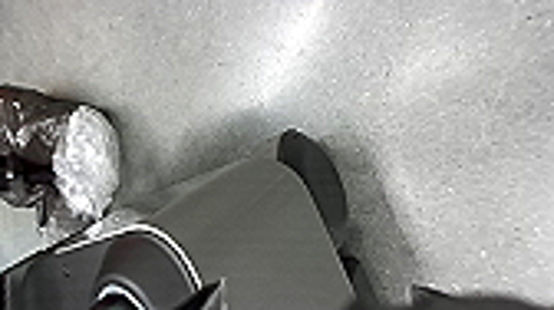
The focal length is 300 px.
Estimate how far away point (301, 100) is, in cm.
40.0
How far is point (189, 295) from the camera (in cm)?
15.0
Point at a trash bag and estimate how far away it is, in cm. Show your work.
Position in the image: (31, 117)
Edges: (61, 100), (61, 229)
Span in the image = 229 - 100 = 129 px
True span ~ 24.4 cm
Distance from the camera = focal length * true span / span in the image = 300 * 24.4 / 129 = 56.7 cm
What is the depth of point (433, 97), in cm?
32.7
